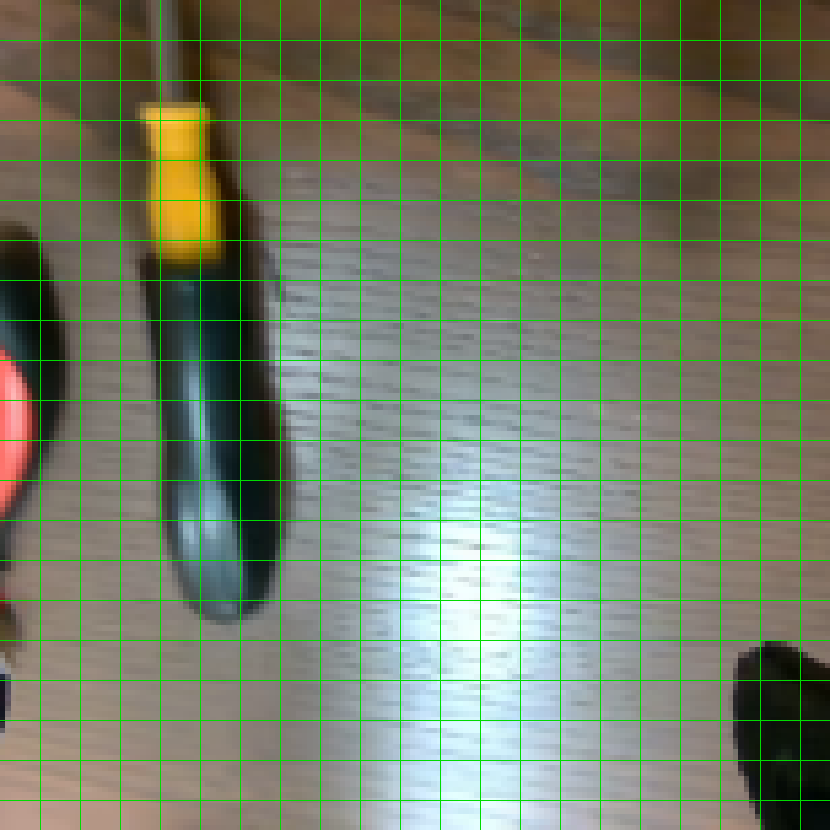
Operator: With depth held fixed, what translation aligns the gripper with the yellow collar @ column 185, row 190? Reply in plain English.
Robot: I'd say 2.9 cm left and 5.2 cm up.
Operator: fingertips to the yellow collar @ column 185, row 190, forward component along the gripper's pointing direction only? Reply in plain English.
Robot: 5.4 cm.
